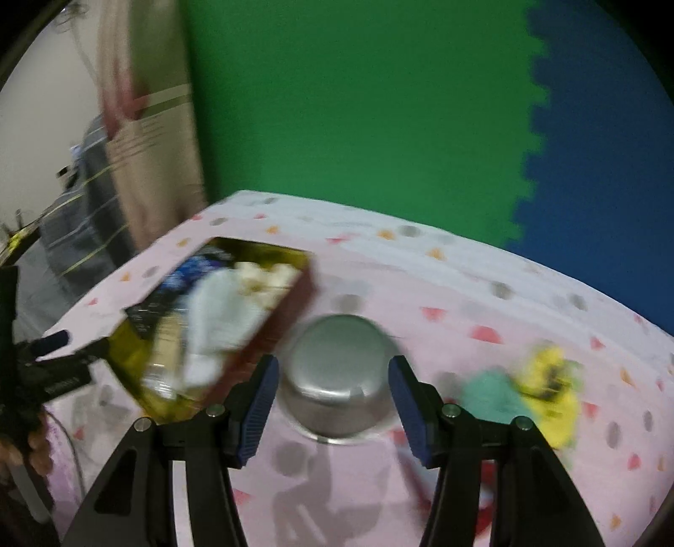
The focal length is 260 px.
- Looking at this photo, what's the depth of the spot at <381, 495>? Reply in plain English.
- Measured from the camera, the spot at <381, 495> is 14.3 cm away.
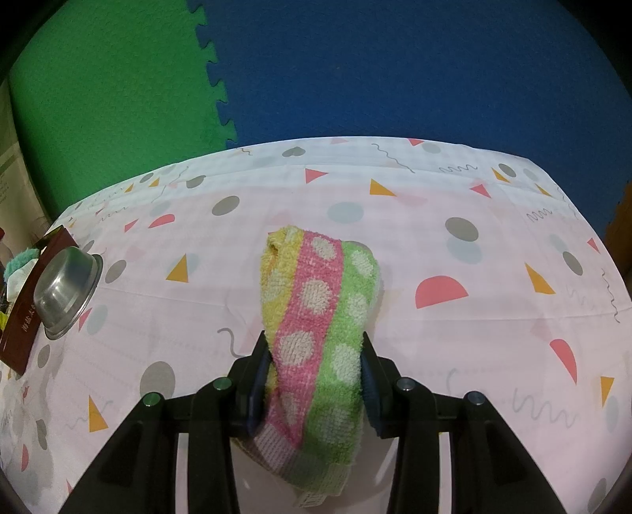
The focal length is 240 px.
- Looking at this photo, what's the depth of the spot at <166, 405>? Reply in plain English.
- Measured from the camera, the spot at <166, 405> is 6.4 cm away.
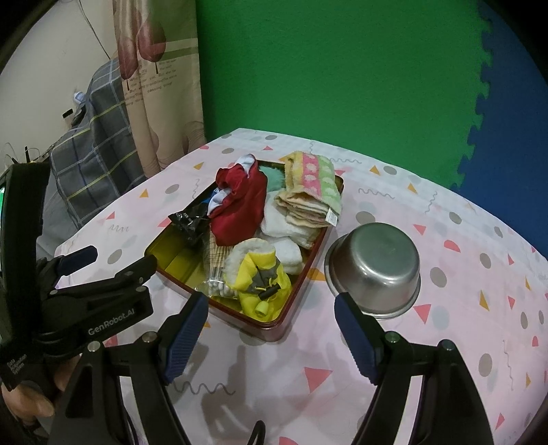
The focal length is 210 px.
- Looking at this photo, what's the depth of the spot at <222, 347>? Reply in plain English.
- Measured from the camera, the spot at <222, 347> is 18.5 cm away.
